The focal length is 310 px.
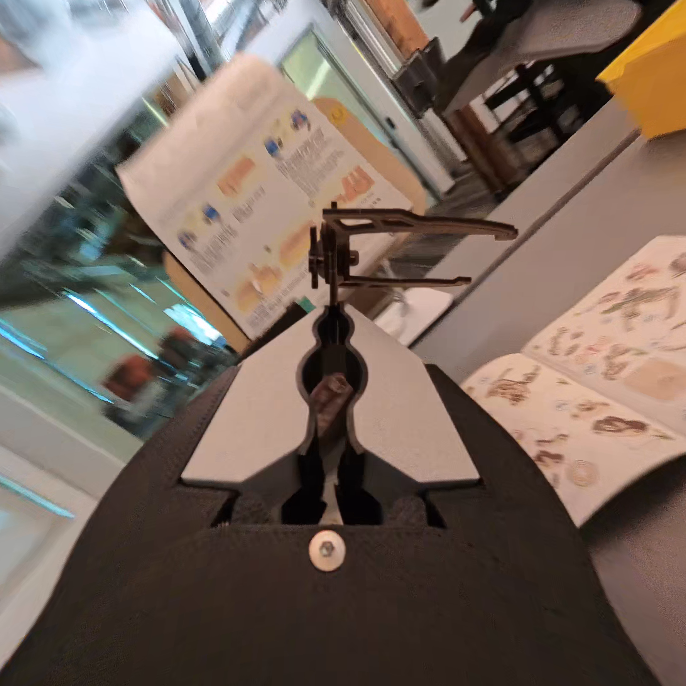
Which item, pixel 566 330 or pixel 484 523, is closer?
pixel 484 523

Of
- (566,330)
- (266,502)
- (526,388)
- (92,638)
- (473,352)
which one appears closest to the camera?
(92,638)

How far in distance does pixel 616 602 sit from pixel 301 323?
7.68 inches

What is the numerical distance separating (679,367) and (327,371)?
0.952 feet

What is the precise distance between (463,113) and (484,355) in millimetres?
2765

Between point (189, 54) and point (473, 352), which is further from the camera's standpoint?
point (189, 54)

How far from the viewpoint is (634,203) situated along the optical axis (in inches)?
12.96

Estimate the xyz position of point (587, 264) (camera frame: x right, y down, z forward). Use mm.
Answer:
(246, -81, 316)

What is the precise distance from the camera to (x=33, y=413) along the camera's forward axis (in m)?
2.49

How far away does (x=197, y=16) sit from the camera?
2.19 m

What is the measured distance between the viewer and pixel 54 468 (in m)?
2.63

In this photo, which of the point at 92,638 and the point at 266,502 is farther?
the point at 266,502

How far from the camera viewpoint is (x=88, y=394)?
3.59 metres

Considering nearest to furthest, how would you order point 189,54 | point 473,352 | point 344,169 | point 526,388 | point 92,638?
point 92,638
point 526,388
point 473,352
point 344,169
point 189,54

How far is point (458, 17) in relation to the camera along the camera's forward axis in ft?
12.10

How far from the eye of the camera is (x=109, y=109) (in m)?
2.12

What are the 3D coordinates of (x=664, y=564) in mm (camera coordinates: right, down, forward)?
(147, 101, 149)

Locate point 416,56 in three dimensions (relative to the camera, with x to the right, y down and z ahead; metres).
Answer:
(0.485, -1.908, 2.016)

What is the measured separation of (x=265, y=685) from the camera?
0.04 metres

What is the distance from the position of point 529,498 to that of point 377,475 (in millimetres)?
30

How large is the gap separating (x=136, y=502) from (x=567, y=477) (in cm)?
21.8

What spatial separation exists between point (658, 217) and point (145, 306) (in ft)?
18.96

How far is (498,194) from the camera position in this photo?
2611 mm
